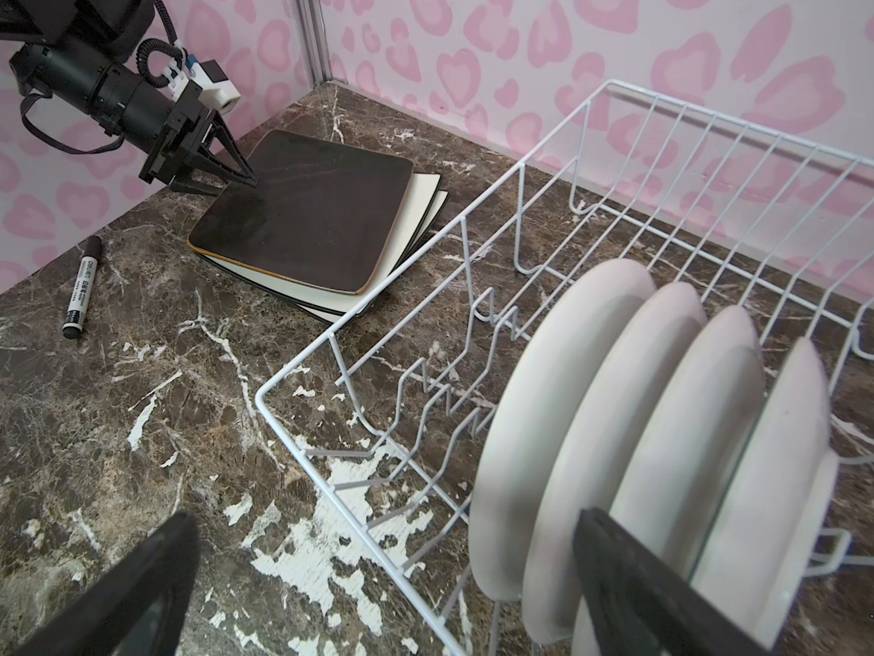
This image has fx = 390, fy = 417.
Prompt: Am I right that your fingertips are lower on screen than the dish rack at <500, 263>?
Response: Yes.

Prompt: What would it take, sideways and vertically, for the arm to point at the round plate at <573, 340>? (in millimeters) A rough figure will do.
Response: Right: 83 mm / up: 3 mm.

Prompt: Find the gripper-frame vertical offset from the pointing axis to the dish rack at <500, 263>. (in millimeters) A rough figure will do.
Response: Down: 61 mm.

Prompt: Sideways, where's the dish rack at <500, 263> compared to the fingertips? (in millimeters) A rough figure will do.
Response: Right: 134 mm.

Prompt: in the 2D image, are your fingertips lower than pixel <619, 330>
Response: Yes.

